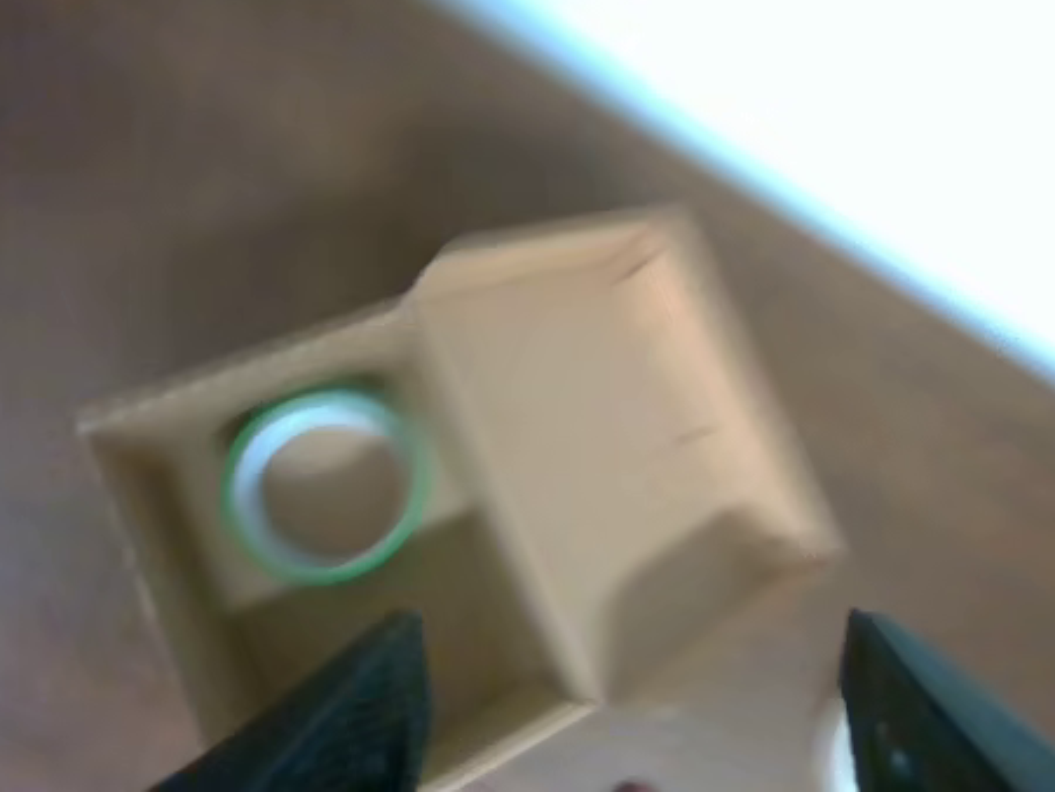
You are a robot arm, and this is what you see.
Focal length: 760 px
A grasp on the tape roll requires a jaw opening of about 99 mm.
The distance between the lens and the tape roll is 399 mm.
